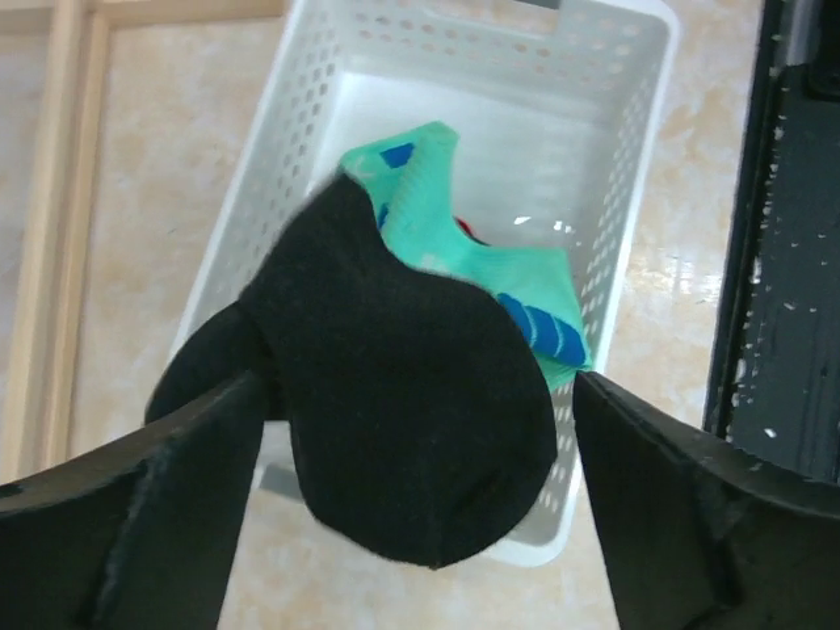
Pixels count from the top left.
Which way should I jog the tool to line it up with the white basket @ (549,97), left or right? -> right
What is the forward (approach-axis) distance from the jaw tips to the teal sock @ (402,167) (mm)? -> 203
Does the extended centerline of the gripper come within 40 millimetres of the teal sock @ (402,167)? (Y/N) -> N.
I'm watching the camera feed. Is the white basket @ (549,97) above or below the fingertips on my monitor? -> Above.
